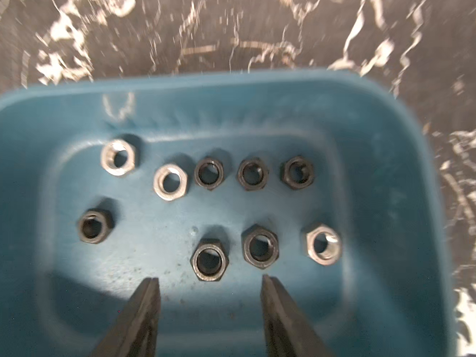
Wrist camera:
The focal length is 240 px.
jaw tip to the small dark hex nut at <261, 262> distance:
77 mm
